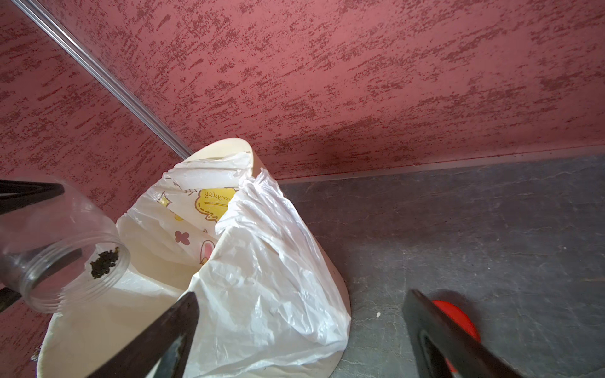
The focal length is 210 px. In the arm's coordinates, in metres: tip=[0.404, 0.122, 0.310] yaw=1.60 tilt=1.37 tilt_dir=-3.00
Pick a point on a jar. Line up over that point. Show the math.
Jar: at (61, 242)
Where the gripper would land: below the image
Error right in the image ≈ -0.186 m
Error up in the image ≈ 0.061 m
Image right, in the arm's axes = (cos(yaw), sin(yaw)) = (cos(1.60), sin(1.60)) = (-0.029, 1.000)
Image up, in the arm's axes = (-sin(yaw), cos(yaw)) = (-1.000, -0.029)
Move = error right · image right + error up · image up = -0.186 · (-0.029, 1.000) + 0.061 · (-1.000, -0.029) = (-0.056, -0.188) m
Target = tip + move = (0.404, 0.122) + (-0.056, -0.188) = (0.348, -0.066) m
Distance to move = √((-0.056)² + (-0.188)²) = 0.196 m
Lined up to begin with (within 0.02 m)? 0.196 ≥ 0.02, so no
